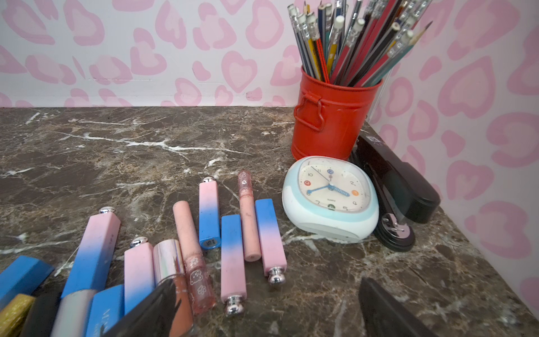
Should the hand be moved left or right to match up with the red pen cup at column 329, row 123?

right

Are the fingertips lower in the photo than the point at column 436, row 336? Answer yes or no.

no

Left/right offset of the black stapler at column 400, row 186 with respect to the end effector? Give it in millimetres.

133 mm right

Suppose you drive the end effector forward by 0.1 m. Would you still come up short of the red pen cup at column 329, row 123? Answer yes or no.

yes

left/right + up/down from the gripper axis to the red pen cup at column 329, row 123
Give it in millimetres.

73 mm right; 33 mm up

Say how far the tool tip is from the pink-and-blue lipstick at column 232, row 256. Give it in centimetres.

8.3 cm

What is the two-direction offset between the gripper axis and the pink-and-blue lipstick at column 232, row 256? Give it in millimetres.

32 mm left; 52 mm down

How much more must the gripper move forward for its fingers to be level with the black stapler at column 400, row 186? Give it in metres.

0.101 m

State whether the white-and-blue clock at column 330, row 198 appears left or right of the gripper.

right

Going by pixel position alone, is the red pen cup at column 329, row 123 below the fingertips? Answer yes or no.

no

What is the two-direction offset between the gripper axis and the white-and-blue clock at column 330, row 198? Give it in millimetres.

65 mm right; 26 mm down

